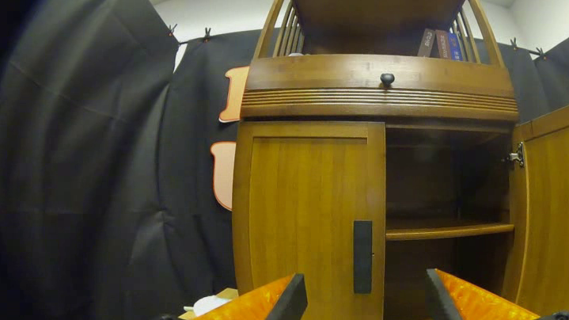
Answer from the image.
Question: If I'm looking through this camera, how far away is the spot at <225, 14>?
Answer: 2029 mm from the camera.

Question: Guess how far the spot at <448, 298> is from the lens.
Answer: It's 88 mm away.

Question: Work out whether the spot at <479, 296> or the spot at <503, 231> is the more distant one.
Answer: Probably the spot at <503, 231>.

